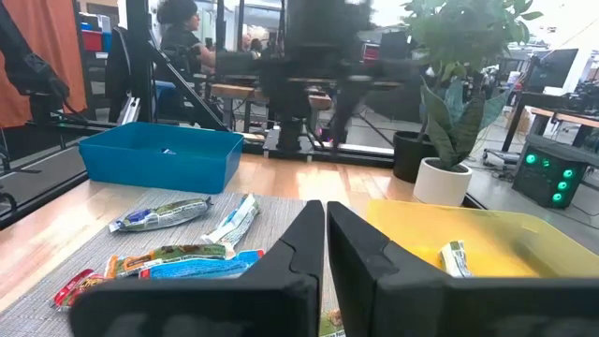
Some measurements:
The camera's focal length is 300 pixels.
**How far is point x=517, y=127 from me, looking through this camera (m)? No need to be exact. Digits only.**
3.60

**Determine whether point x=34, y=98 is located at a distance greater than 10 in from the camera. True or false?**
True

